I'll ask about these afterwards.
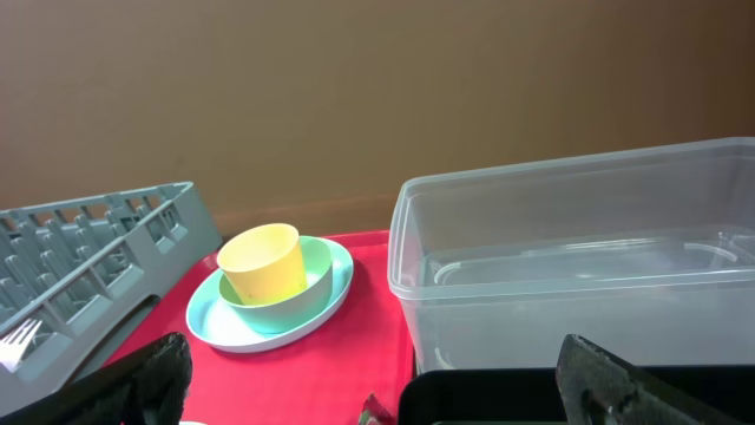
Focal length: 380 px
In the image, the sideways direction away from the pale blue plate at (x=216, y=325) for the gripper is right.
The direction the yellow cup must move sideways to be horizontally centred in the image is right.
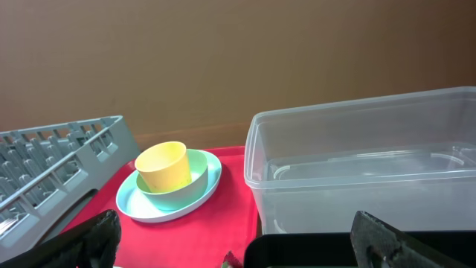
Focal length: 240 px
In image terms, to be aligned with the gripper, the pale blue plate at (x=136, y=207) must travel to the right.
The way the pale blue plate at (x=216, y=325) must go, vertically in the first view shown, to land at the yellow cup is up.
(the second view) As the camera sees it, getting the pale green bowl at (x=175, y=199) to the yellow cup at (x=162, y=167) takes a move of 0.7 inches to the left, 1.9 inches up and 0.0 inches back.
